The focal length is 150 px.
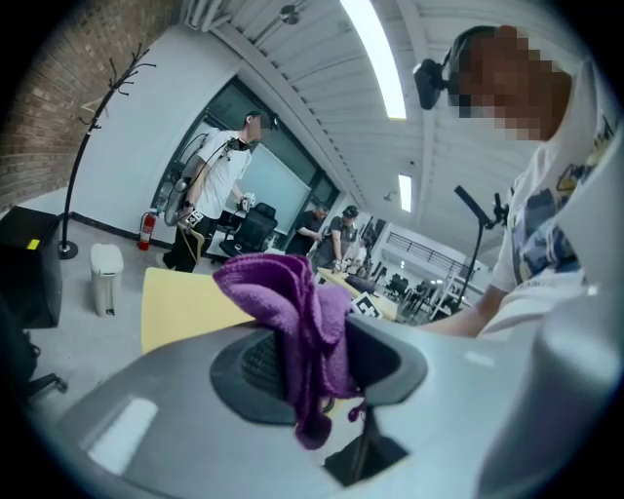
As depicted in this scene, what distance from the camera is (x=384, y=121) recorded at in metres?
1.377

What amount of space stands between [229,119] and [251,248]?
71.56 inches

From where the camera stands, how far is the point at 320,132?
6.980 feet

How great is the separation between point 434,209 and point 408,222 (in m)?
1.232

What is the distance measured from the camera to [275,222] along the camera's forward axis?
78.31 inches

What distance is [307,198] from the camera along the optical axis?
3.088 meters

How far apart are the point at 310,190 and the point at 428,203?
241.5 cm

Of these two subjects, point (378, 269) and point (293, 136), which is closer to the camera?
point (293, 136)

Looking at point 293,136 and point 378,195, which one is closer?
point 293,136

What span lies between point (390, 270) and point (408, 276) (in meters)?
0.577

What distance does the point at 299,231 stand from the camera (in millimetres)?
1761

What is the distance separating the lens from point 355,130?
179.4cm

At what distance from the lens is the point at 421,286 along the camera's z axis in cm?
369.0

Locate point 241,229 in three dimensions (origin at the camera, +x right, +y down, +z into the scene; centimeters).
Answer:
(-95.6, -19.5, 187.1)

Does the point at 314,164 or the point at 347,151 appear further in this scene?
the point at 314,164

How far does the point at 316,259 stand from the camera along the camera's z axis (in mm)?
1761

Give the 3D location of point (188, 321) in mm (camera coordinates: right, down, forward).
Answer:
(-271, 171, 244)

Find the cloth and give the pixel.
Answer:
[293, 302]
